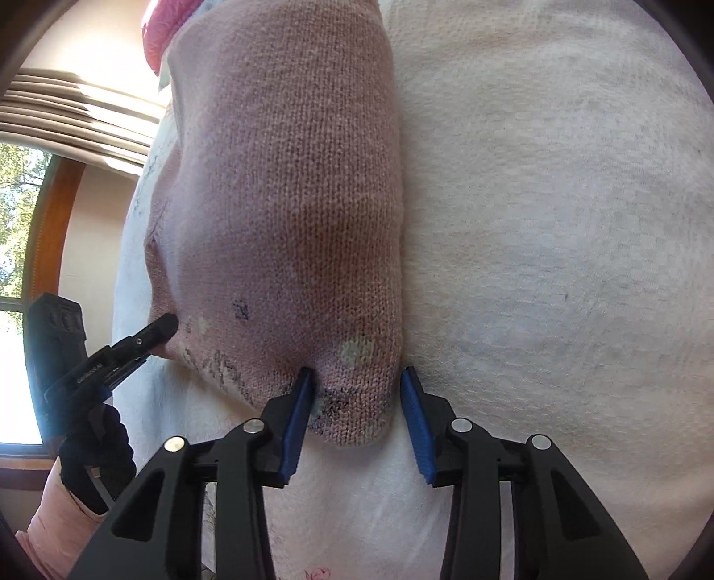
the spot at (528,226) depth from viewpoint (centimeters): 8.7
the spot at (552,310) distance from the spot at (229,408) (centimeters): 20.2
camera range to the spot at (552,310) (centimeters): 8.0
distance from camera to the spot at (442,90) (centimeters): 10.7
camera distance the spot at (229,408) minus the spot at (536,412) (centimeters): 9.4
the spot at (454,343) z distance from camera (centimeters): 10.0
depth of the spot at (321,301) (centimeters): 9.9
